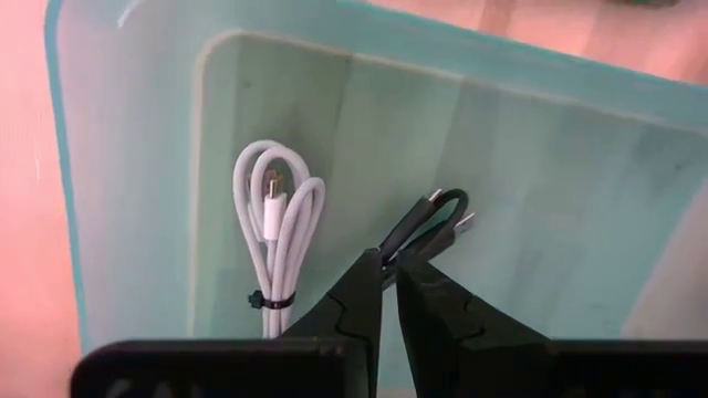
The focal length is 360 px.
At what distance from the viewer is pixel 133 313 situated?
6.51 inches

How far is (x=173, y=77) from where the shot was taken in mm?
133

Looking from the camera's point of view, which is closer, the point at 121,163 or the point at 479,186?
the point at 121,163

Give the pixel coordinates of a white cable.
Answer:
(274, 221)

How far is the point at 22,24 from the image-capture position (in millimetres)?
120

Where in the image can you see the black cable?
(426, 222)

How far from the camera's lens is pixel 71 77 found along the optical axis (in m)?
0.128

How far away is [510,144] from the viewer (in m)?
0.163

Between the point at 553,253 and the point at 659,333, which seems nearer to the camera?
the point at 553,253

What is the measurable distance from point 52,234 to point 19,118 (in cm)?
4.7

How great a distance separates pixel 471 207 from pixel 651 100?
9.7cm

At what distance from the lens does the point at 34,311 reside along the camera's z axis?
158 millimetres

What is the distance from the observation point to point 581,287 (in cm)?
20.2

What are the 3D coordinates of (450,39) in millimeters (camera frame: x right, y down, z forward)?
(37, -65, 143)

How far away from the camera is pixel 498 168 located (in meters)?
0.166

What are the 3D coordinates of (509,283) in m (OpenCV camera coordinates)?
(0.082, 0.044, 0.193)

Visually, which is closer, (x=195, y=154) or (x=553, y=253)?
(x=195, y=154)

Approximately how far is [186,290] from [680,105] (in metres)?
0.250
